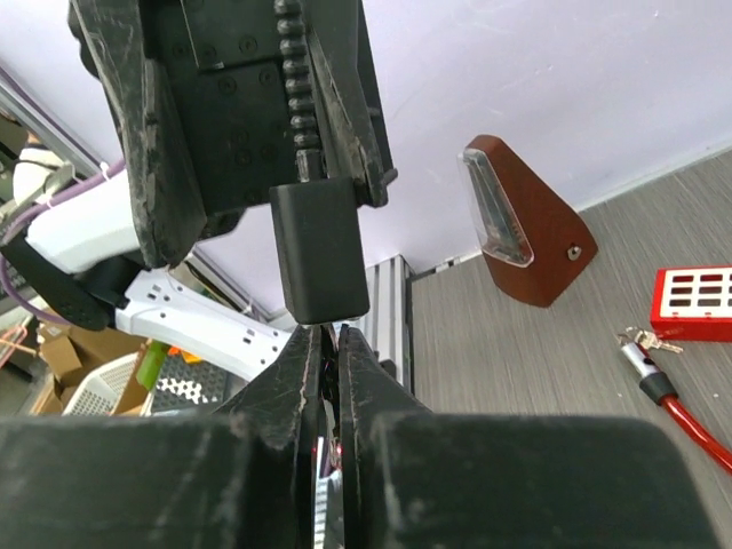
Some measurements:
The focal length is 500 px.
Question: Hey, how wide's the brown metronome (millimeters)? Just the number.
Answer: 107

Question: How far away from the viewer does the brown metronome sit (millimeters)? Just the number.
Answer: 547

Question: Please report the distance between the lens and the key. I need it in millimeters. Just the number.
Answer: 481

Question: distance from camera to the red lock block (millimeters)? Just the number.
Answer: 432

